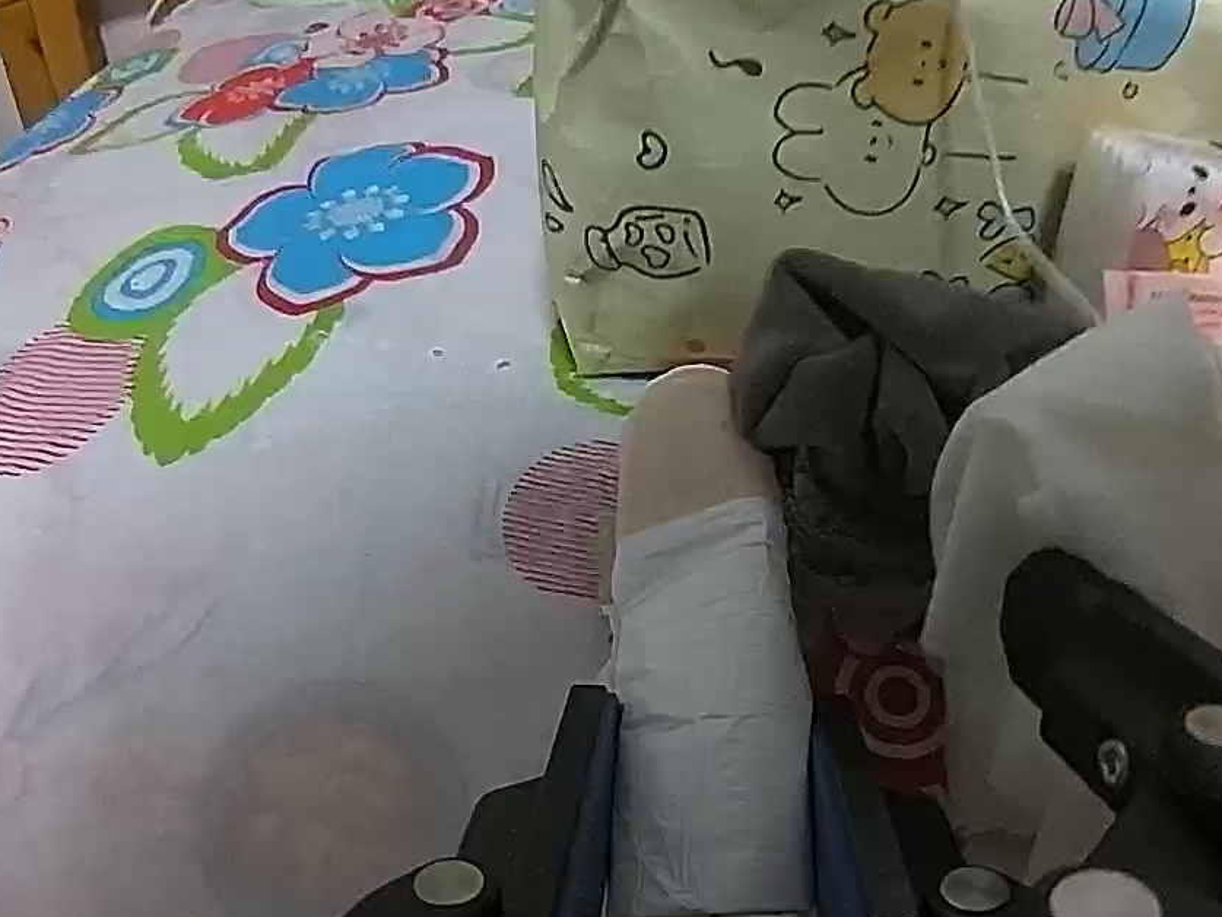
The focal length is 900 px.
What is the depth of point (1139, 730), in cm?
7.3
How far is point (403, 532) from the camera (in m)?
0.164
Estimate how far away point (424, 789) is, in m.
0.130
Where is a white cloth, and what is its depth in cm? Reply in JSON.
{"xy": [704, 665], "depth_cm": 11.3}
